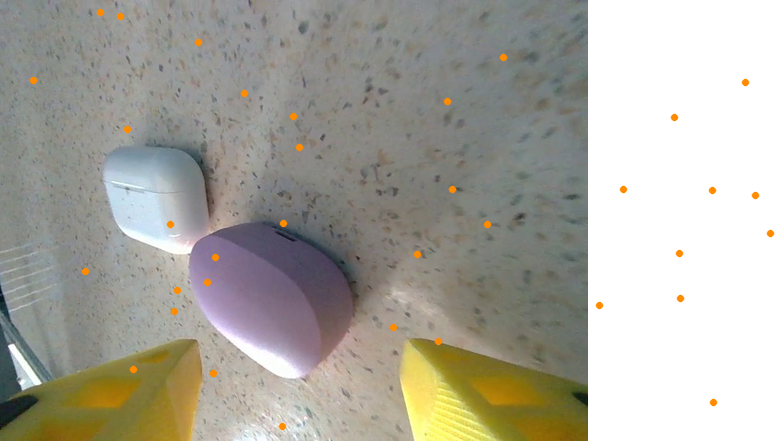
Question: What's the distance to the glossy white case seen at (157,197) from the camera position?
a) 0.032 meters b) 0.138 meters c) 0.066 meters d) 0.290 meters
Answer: b

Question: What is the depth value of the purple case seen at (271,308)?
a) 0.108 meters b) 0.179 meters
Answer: a

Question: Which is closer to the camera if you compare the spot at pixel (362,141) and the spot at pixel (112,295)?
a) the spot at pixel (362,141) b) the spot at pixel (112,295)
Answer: a

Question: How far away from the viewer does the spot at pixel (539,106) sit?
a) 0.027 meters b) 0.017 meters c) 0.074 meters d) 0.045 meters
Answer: c

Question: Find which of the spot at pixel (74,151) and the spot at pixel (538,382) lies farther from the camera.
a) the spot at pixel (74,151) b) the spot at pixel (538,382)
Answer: a

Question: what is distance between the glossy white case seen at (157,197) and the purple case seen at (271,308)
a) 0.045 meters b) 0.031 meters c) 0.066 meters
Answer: c

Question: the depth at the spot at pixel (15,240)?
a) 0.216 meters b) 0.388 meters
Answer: b

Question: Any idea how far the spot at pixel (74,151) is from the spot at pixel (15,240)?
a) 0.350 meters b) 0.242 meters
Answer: b

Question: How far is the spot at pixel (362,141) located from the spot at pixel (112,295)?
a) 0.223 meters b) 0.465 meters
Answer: a

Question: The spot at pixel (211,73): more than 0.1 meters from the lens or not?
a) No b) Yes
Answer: b

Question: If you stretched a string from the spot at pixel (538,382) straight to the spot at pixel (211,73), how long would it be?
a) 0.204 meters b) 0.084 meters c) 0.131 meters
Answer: c

